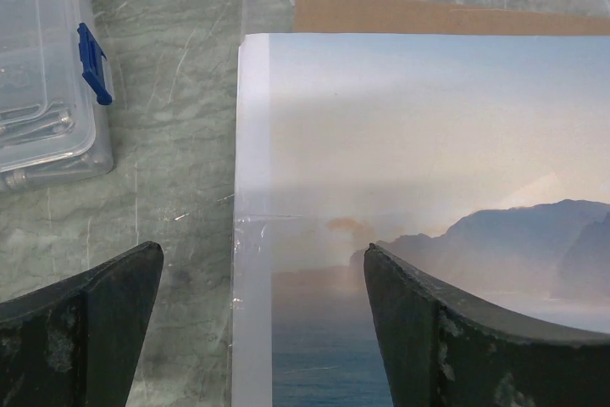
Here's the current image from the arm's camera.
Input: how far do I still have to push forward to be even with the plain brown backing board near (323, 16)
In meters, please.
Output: 0.142 m
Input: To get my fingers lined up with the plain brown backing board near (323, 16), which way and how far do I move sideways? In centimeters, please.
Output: 3.3 cm to the right
